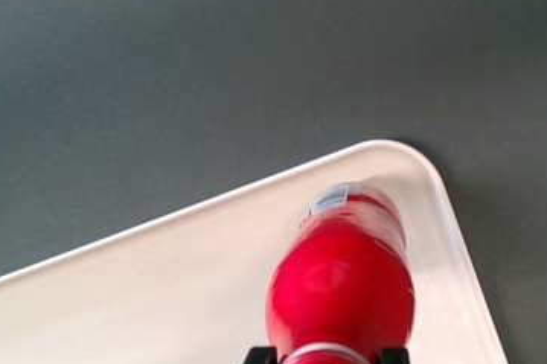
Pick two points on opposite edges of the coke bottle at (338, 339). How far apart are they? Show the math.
Real size: about 3.8 cm
Edges: (268, 338), (403, 341)
Size in pixels = sqrt((403 - 268)^2 + (341 - 338)^2) = 135 px
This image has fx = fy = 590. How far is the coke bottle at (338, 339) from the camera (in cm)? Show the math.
Depth = focal length * real size / size in pixels = 590 * 3.8 / 135 = 16.6 cm
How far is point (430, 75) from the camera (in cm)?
31.1
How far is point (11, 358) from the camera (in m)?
0.347
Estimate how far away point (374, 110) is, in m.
0.315
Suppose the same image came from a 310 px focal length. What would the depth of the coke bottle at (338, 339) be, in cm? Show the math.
Depth = focal length * real size / size in pixels = 310 * 3.8 / 135 = 8.7 cm
